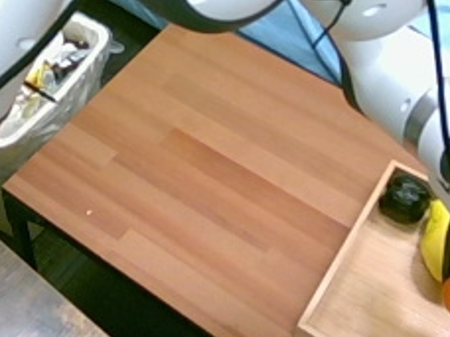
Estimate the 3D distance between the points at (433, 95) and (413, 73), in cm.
3.1
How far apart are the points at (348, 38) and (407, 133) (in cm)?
18.3
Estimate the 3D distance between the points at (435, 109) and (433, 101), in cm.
0.8
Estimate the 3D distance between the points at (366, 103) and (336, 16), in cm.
23.6
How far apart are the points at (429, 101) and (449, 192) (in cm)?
23.4
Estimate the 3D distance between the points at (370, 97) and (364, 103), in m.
0.012
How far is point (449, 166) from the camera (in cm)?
65.6
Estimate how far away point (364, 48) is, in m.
0.702
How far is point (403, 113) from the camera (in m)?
0.691
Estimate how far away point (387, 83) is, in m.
0.709
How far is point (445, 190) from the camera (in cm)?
86.4
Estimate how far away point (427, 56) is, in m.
0.706
